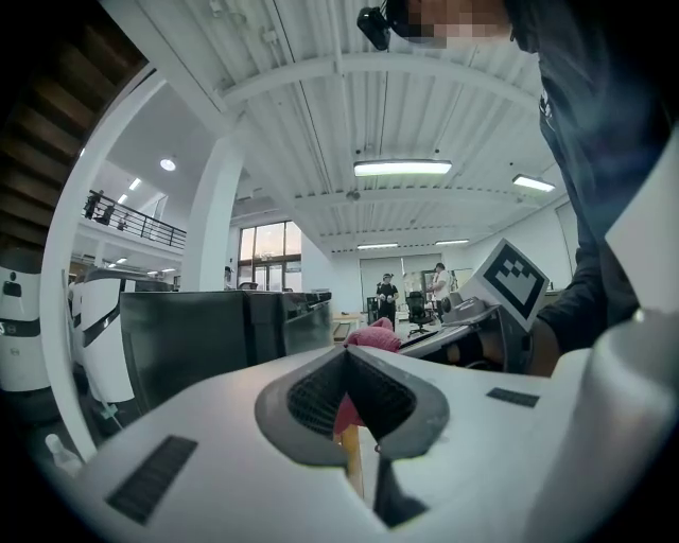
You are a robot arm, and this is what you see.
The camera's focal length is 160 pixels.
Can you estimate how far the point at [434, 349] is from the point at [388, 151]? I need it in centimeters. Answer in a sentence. The segment joining the point at [388, 151] and the point at [434, 349] has a length of 226.3 cm.
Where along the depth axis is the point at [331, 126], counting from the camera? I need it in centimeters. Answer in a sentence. The distance from the camera to the point at [331, 126] is 137.3 cm.
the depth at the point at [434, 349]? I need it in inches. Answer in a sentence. From where the picture was taken, the point at [434, 349] is about 4.6 in away.
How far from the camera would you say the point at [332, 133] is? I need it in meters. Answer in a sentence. Measured from the camera, the point at [332, 133] is 1.457 m away.
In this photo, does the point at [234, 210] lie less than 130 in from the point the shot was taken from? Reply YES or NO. NO
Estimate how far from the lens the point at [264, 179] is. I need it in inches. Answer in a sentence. The point at [264, 179] lies at roughly 70.2 in from the camera.
